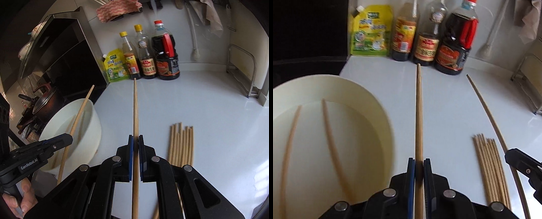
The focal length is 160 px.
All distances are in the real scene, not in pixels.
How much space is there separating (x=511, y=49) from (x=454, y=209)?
25.72 inches

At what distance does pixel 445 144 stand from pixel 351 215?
0.254 meters

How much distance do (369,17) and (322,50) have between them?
0.603 feet

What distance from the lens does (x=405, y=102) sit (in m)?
0.356

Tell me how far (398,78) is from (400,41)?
0.399ft

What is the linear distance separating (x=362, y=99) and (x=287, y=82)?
15.9 centimetres

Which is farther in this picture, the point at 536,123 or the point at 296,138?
the point at 536,123

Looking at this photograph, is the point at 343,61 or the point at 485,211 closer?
the point at 485,211

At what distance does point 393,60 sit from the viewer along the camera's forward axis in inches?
19.21

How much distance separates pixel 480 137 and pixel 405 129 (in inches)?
6.63

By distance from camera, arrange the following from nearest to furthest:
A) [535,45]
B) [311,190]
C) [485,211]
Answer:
1. [485,211]
2. [311,190]
3. [535,45]

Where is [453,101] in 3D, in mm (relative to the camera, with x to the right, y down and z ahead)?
(118, -21, 387)

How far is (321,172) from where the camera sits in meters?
0.188

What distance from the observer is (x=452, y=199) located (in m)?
0.065

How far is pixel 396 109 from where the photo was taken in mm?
336

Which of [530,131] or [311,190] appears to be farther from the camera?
[530,131]

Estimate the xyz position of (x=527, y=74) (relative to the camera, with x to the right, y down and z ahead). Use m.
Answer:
(0.483, -0.156, 0.489)

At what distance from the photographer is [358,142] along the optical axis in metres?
0.235

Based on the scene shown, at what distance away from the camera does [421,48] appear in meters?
0.450

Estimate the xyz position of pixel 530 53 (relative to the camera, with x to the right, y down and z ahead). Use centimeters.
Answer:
(48.8, -24.4, 45.5)

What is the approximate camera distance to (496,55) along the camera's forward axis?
0.522m

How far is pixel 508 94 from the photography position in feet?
1.576

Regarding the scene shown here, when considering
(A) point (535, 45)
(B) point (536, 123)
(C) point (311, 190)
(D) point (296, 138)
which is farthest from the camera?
(A) point (535, 45)
